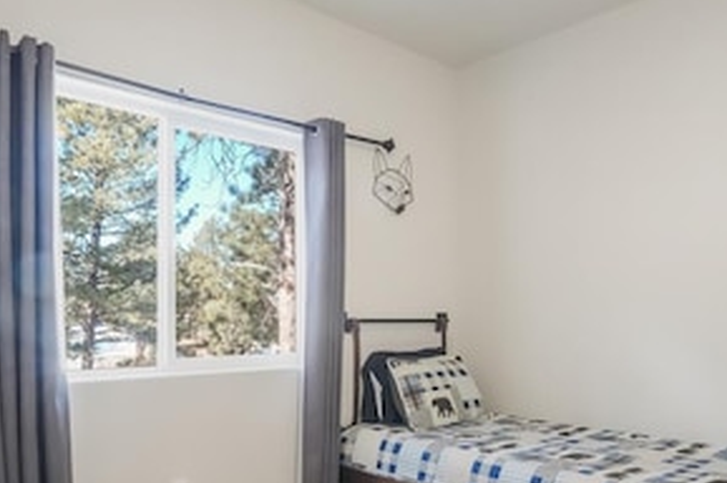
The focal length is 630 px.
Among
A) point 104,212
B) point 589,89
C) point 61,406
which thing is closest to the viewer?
point 61,406

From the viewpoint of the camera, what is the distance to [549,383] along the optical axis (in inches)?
133

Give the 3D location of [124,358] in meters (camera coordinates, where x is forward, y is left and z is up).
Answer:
(2.71, 0.99, -0.51)

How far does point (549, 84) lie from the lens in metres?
3.58

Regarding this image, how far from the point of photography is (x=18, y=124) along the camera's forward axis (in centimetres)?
234

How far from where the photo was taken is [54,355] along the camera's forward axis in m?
2.30

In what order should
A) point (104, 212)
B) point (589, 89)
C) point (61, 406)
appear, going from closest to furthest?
point (61, 406)
point (104, 212)
point (589, 89)

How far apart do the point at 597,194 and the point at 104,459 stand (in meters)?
2.63

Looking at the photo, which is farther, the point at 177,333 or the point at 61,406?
the point at 177,333

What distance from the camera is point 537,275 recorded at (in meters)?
3.52

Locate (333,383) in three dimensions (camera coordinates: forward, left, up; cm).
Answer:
(302, 14, -70)

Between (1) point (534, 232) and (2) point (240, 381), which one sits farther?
(1) point (534, 232)

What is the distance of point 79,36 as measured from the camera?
104 inches

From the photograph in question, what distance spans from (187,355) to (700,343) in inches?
92.8

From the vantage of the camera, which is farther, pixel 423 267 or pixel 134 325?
pixel 423 267

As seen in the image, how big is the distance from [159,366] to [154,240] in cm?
55

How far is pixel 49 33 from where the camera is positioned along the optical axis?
2566mm

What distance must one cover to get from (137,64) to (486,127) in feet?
6.63

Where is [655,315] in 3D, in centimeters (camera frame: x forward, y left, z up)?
(296, -144, -37)

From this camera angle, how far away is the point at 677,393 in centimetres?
282

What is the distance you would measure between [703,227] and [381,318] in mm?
1679

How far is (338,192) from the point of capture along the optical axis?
3.20m

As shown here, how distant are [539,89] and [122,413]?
8.95ft
